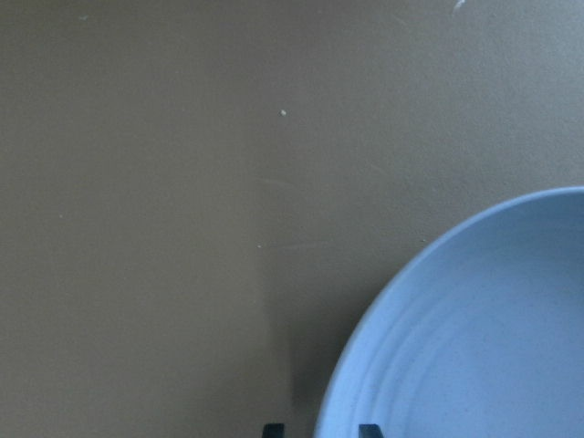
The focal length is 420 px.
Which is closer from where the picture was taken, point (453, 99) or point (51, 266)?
point (51, 266)

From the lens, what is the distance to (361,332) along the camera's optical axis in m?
0.17

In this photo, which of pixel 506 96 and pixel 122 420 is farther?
pixel 506 96

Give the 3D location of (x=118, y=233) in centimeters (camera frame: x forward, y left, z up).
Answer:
(16.8, 6.9, -0.5)

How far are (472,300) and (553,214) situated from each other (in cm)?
5.2

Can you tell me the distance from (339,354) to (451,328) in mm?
50

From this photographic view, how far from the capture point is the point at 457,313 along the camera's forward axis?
18.4cm

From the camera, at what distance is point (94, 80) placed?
169 millimetres

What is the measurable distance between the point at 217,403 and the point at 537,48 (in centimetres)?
21.3

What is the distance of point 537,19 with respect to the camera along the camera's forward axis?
0.653ft

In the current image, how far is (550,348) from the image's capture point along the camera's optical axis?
0.19m

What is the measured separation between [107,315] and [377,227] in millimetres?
116

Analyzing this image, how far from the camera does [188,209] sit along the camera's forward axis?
0.17m

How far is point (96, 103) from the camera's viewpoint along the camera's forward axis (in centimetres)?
16.9

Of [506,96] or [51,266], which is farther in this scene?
[506,96]

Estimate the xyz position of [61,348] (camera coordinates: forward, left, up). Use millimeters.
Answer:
(163, 89, -49)

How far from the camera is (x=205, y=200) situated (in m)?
0.17

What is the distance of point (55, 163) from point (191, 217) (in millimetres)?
56

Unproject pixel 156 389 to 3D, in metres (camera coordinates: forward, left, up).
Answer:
(0.167, 0.054, -0.066)

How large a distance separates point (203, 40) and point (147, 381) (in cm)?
14.0

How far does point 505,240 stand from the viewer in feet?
0.61
